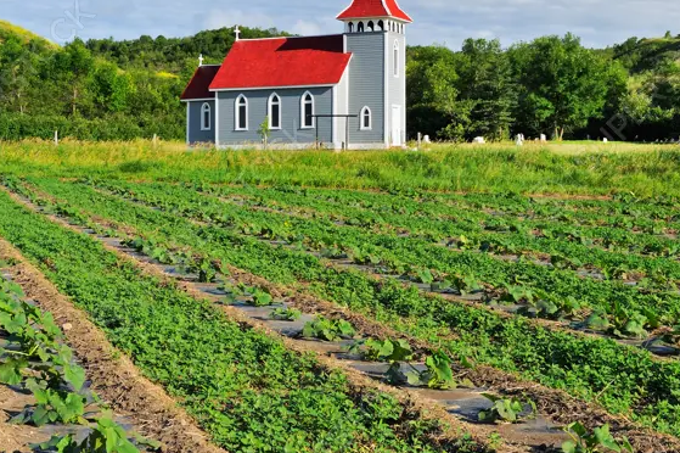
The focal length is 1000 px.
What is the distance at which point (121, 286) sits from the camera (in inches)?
487

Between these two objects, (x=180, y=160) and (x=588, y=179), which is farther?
(x=180, y=160)

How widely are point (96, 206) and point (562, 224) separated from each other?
433 inches

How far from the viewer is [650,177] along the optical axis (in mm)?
33032

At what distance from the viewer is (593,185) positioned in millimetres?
31770

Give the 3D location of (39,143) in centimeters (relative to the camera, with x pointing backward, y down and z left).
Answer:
(-4477, -376, 1356)

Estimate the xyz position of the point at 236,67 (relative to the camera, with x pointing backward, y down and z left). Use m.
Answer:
(-58.87, -9.33, 6.09)

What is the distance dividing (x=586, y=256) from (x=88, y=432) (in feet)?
32.9

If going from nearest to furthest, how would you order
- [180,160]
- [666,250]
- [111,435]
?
[111,435]
[666,250]
[180,160]

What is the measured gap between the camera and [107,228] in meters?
19.9

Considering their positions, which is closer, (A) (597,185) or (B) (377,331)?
(B) (377,331)

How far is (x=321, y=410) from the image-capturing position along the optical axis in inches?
284

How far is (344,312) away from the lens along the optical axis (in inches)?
446

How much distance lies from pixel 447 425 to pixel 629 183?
85.9 ft

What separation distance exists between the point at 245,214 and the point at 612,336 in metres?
13.1

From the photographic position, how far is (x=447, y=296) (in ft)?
40.6

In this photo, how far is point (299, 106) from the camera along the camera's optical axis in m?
56.8

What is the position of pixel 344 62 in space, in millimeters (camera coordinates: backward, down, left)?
(-56232, -9148, -257)

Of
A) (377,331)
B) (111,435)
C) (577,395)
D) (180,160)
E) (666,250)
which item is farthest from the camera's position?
(180,160)

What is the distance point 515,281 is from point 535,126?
201ft

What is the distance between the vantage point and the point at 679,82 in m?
73.6

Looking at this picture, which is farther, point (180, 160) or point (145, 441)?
point (180, 160)

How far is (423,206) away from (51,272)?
1269 cm
